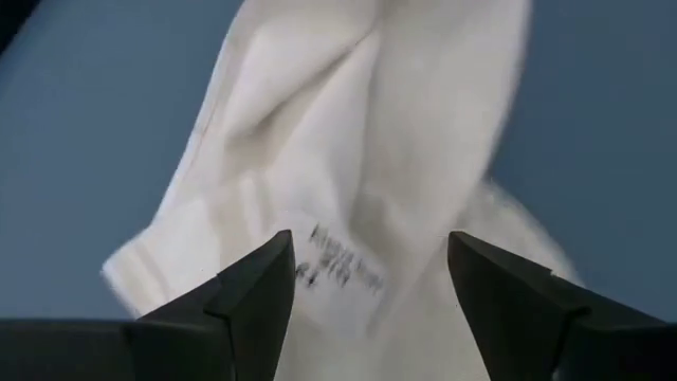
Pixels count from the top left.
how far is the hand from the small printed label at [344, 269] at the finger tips 3.1cm
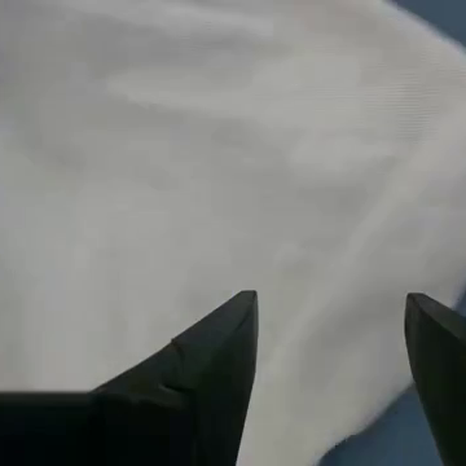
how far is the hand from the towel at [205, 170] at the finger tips 20.1cm
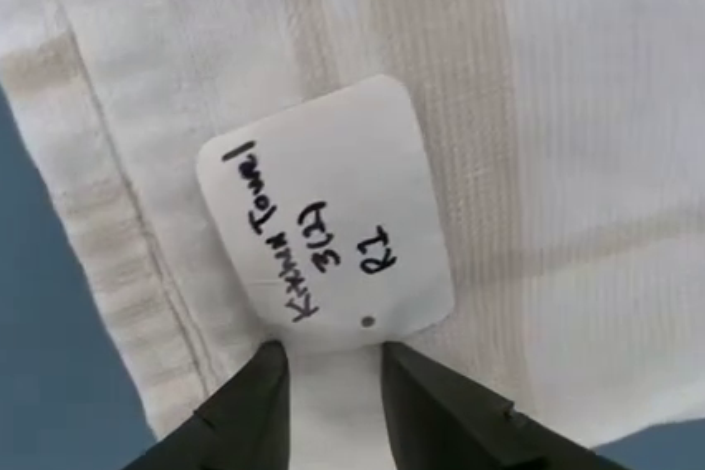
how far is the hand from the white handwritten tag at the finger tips 3.4cm
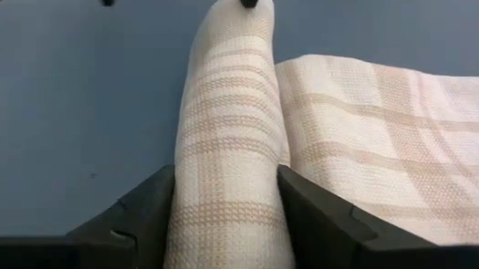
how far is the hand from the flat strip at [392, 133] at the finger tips 8.7cm
